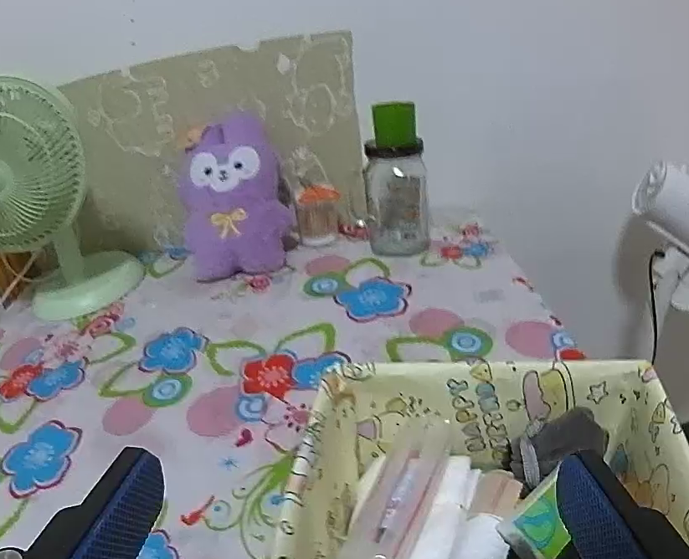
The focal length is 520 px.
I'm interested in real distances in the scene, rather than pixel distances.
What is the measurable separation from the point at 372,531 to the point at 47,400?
15.31 inches

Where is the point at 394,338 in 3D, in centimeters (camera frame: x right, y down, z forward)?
(4.8, 5.7, 49.2)

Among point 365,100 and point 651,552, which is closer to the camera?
point 651,552

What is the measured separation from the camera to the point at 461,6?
64.5 cm

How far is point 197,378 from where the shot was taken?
0.469 metres

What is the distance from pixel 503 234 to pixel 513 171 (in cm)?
10.6

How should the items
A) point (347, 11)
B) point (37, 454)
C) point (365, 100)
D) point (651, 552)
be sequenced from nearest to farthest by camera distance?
point (651, 552) < point (37, 454) < point (347, 11) < point (365, 100)

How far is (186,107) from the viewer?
0.687 metres

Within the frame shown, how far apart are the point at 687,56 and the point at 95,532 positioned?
96.4 centimetres

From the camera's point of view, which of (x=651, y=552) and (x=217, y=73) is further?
(x=217, y=73)

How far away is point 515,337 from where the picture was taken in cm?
47.1

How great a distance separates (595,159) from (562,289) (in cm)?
24.0

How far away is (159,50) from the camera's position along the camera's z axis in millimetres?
646

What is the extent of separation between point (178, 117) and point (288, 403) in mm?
472

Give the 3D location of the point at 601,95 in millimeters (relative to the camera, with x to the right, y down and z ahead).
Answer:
(402, -297, 707)

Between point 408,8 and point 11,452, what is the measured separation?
2.340ft

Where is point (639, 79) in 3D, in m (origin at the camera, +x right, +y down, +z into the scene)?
(0.472, -0.333, 0.693)

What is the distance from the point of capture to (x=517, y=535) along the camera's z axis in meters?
0.207

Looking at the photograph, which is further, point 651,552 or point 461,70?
point 461,70

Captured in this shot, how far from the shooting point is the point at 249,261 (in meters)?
0.640

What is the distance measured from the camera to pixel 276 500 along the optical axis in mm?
332

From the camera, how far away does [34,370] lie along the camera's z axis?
507 mm

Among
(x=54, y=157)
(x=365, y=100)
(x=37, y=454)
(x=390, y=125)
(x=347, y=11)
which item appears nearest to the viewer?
(x=37, y=454)
